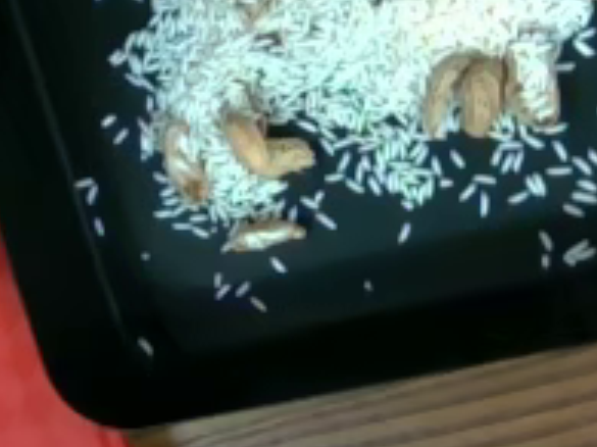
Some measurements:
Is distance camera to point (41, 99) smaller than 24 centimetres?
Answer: no
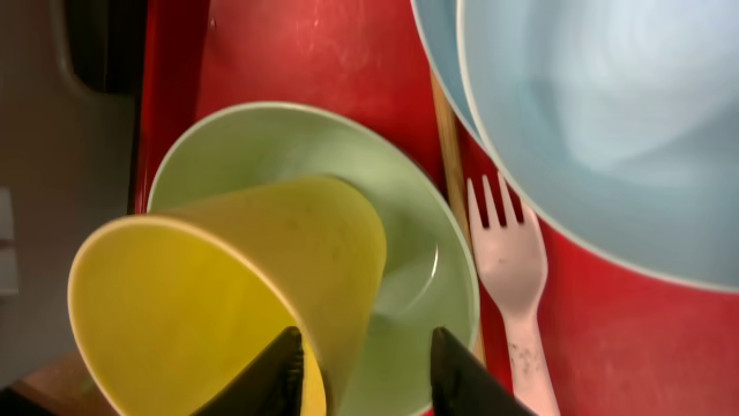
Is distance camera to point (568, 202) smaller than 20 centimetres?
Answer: yes
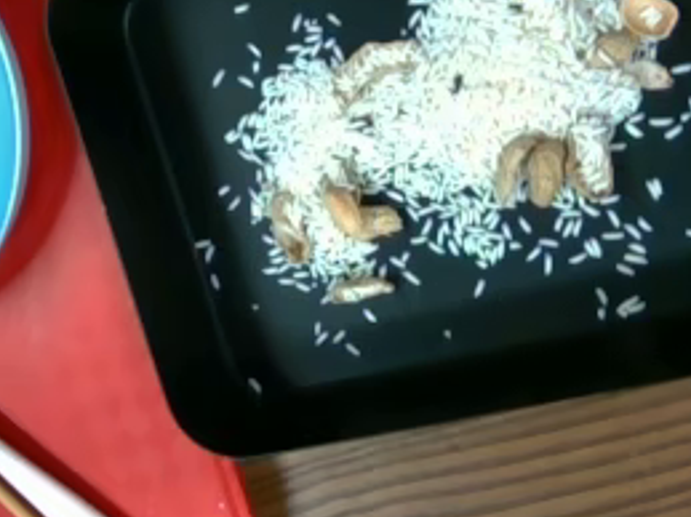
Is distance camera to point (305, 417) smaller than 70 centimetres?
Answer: yes
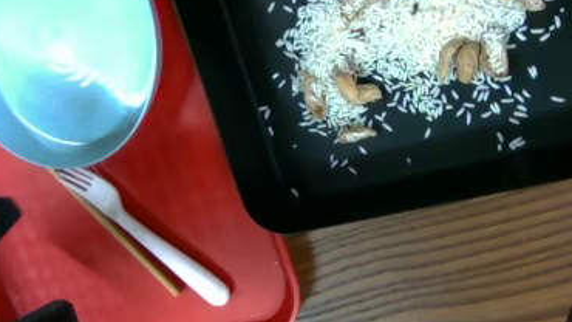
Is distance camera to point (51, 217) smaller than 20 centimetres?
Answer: no
